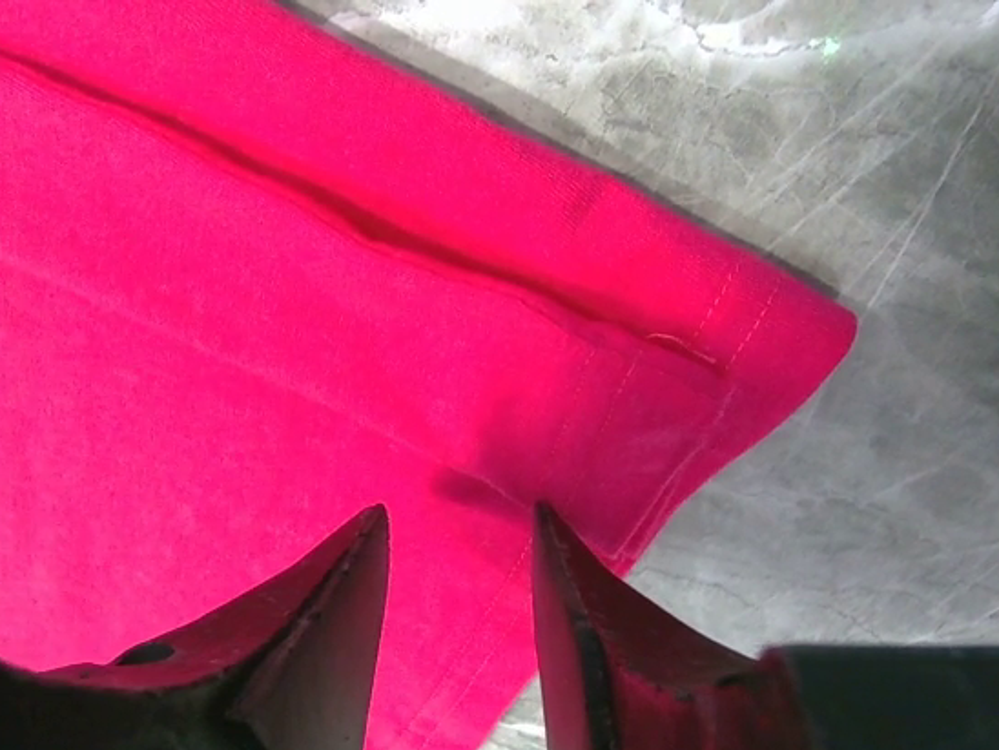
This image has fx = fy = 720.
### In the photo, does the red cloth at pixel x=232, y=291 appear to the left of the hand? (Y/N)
Y

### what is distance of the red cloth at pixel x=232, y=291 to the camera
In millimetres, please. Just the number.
141

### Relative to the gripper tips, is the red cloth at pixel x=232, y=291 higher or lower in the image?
higher

